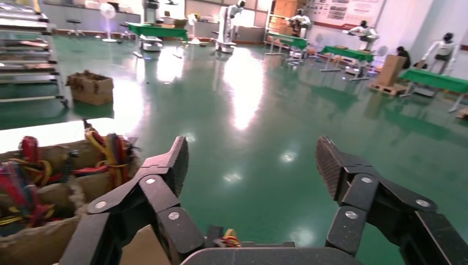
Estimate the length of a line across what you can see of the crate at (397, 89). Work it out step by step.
Actual size ≈ 79.8 cm
Opposite edges: (371, 88), (405, 90)
Size in the image = √((405 - 371)² + (90 - 88)²) = 34 px
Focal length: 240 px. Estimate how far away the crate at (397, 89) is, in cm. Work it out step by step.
Depth = focal length · actual size / size in the image = 240 · 79.8 / 34 = 563.3 cm
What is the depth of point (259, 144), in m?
2.733
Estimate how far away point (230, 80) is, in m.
4.663
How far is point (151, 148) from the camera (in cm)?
232.1
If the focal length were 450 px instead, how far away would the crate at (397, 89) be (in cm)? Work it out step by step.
Depth = focal length · actual size / size in the image = 450 · 79.8 / 34 = 1056.2 cm
